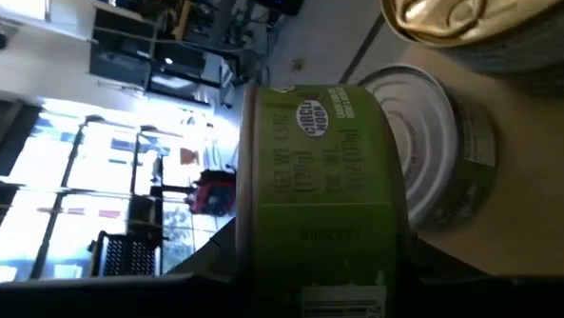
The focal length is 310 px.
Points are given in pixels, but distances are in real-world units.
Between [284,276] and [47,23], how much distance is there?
4390 mm

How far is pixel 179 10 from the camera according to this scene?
2.710 metres

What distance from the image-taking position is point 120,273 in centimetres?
200.7

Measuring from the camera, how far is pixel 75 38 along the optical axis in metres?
3.647

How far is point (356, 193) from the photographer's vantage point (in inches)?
2.76

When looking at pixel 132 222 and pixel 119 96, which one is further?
pixel 119 96

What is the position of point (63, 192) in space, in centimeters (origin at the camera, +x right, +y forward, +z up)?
(-249.8, 344.1, -38.6)

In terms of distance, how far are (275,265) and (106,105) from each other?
177.17 inches

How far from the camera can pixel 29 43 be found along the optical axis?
11.686 ft

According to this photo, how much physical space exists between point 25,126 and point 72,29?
140.0cm

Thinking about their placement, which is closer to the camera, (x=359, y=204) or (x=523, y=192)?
(x=359, y=204)

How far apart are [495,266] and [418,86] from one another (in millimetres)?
90

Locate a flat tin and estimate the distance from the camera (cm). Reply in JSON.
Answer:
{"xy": [317, 203], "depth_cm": 6.9}

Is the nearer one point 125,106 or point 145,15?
point 145,15

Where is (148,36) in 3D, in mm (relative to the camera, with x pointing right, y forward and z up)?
(-1337, 3057, 1226)

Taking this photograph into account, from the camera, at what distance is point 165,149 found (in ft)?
13.273

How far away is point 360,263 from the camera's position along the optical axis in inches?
2.59

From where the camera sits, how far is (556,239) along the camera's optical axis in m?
0.122
